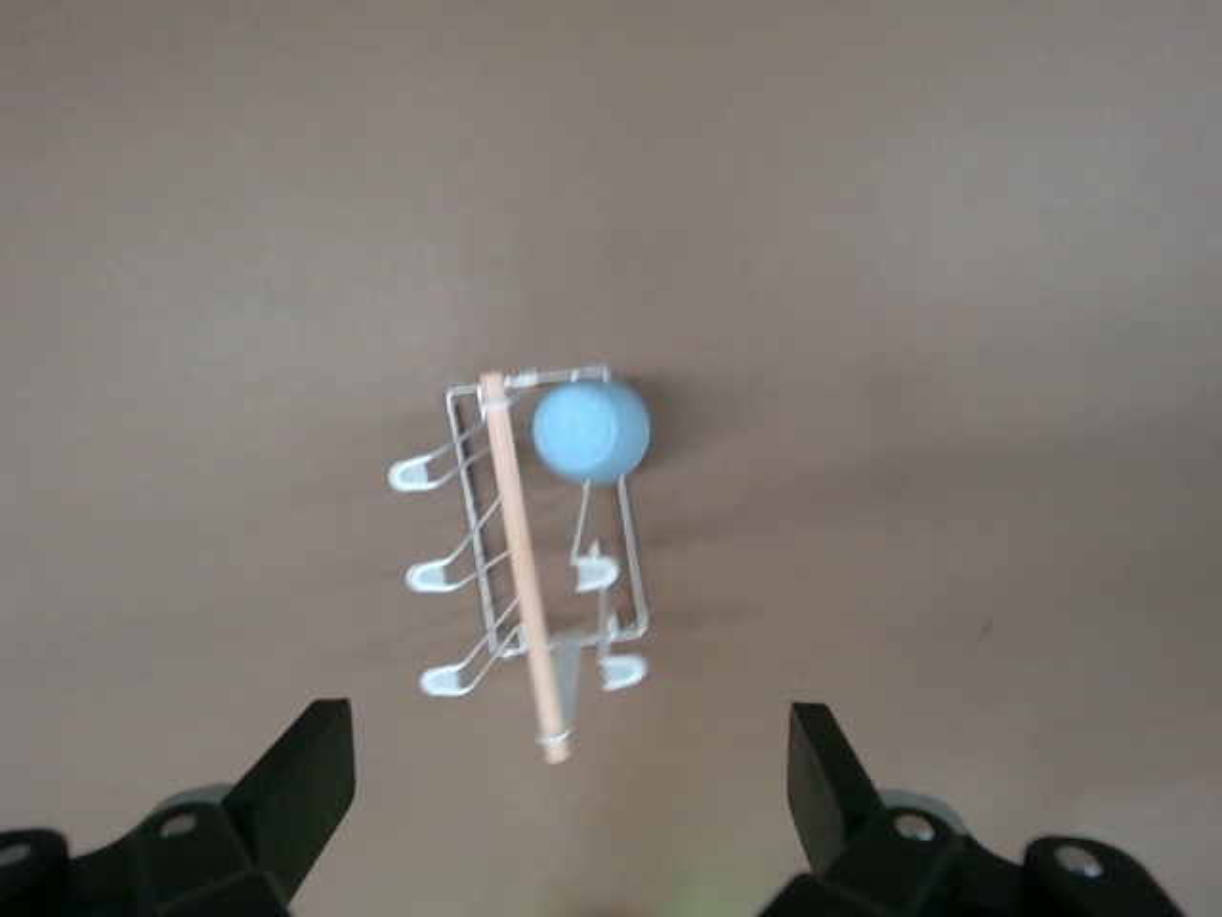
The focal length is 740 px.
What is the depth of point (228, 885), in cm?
8.6
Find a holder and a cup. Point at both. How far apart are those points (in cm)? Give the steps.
Holder: at (430, 575), depth ≈ 48.0 cm
Cup: at (590, 432), depth ≈ 45.5 cm
Gap in the image plane ≈ 13.9 cm
Depth gap = 48.0 - 45.5 = 2.5 cm
Distance = sqrt(gap in the image plane^2 + depth gap^2) = sqrt(13.9^2 + 2.5^2) = 14.1 cm
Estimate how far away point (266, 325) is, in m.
0.596
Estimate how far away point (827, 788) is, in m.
0.121
